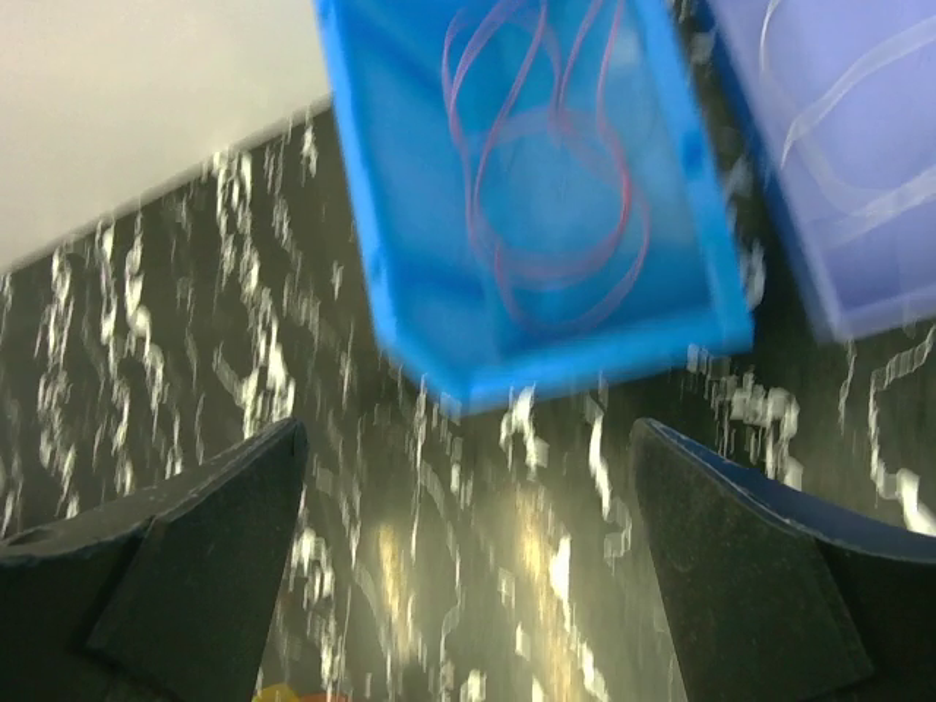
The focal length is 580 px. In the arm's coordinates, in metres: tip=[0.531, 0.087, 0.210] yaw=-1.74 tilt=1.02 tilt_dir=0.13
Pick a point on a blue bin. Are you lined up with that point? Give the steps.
Blue bin: at (585, 359)
Where the gripper would land if lowered straight down: (624, 416)
Gap right in the image: about -0.005 m
Gap up in the image: about 0.028 m
Image right, in the arm's axes = (cos(yaw), sin(yaw)) = (cos(-1.74), sin(-1.74)) = (-0.168, -0.986)
Image up, in the arm's axes = (-sin(yaw), cos(yaw)) = (0.986, -0.168)
Move = gap right * image right + gap up * image up = -0.005 * (-0.168, -0.986) + 0.028 * (0.986, -0.168) = (0.028, 0.000) m
Goal = tip + move = (0.531, 0.087) + (0.028, 0.000) = (0.559, 0.087) m
Length of the move = sqrt(0.028^2 + 0.000^2) = 0.028 m
Lined up (within 0.02 m)? 0.028 >= 0.02, so no
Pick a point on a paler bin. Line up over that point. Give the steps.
Paler bin: at (865, 161)
Where the gripper would land if lowered straight down: (624, 416)
Gap right in the image: about 0.121 m
Gap up in the image: about 0.120 m
Image right, in the arm's axes = (cos(yaw), sin(yaw)) = (cos(-1.74), sin(-1.74)) = (-0.168, -0.986)
Image up, in the arm's axes = (-sin(yaw), cos(yaw)) = (0.986, -0.168)
Move = gap right * image right + gap up * image up = 0.121 * (-0.168, -0.986) + 0.120 * (0.986, -0.168) = (0.098, -0.139) m
Goal = tip + move = (0.531, 0.087) + (0.098, -0.139) = (0.629, -0.052) m
Length of the move = sqrt(0.098^2 + (-0.139)^2) = 0.170 m
Lined up already (within 0.02 m)? 0.170 >= 0.02, so no
